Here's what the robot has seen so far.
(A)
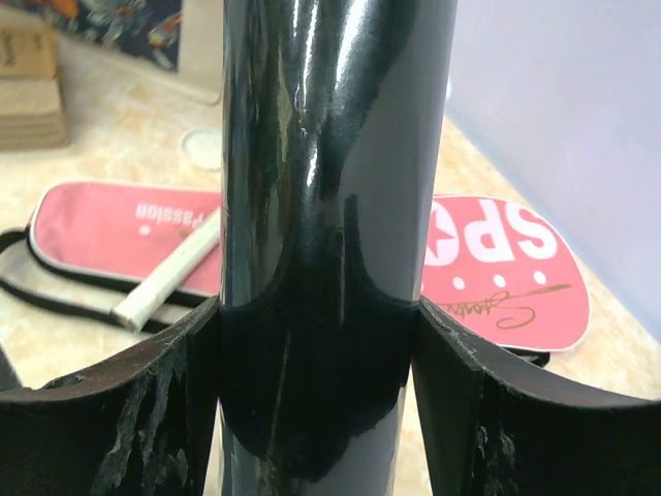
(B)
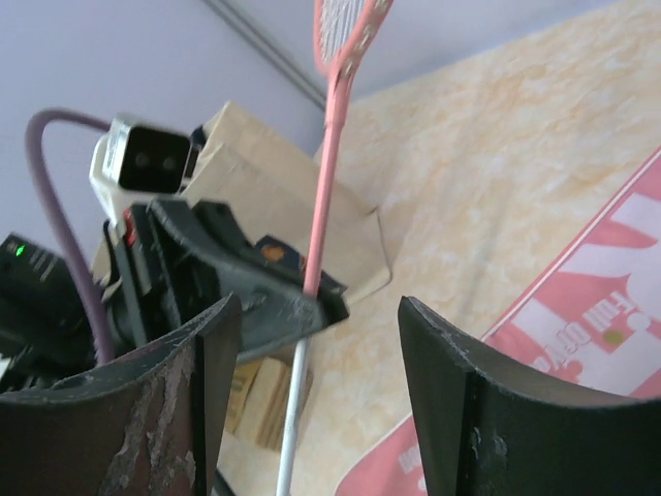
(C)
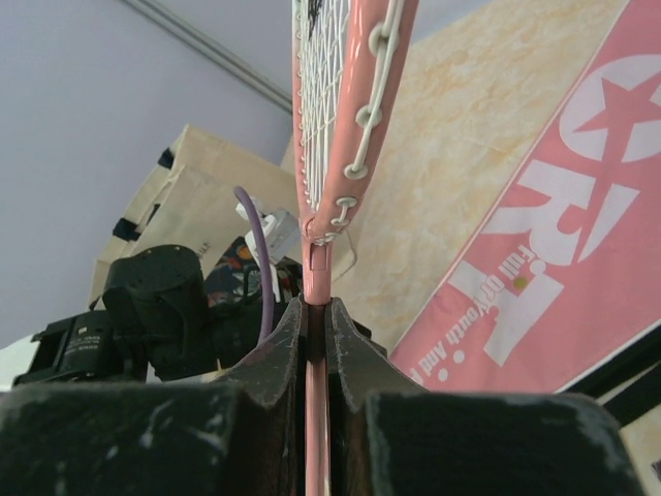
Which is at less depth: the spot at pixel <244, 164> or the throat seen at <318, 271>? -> The closer one is the throat seen at <318, 271>.
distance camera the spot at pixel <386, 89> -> 3 inches from the camera.
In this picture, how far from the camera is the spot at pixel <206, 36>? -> 33 inches.
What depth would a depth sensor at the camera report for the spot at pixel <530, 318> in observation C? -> It's about 13 inches away.
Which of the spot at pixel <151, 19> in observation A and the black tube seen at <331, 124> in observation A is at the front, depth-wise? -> Should be the black tube seen at <331, 124> in observation A.
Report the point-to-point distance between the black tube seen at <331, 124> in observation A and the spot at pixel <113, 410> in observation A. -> They're about 3 inches apart.
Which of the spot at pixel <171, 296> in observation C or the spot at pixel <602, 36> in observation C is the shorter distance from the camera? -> The nearer one is the spot at pixel <171, 296> in observation C.
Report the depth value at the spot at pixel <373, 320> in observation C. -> Depth: 19 inches.
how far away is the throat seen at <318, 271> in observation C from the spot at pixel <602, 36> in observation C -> Straight line: 17 inches.
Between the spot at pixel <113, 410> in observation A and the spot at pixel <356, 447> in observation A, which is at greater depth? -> Probably the spot at pixel <356, 447> in observation A.
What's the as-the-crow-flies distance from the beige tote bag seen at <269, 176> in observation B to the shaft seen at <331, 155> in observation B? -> Just about 9 inches.
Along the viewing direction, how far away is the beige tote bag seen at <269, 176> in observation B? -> It's 16 inches away.
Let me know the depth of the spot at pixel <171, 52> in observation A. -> 20 inches, roughly.
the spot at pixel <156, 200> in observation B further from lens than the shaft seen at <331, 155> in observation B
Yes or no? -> yes
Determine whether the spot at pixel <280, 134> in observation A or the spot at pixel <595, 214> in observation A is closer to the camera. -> the spot at pixel <280, 134> in observation A
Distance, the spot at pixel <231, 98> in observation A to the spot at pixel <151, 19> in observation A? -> Just about 19 inches.
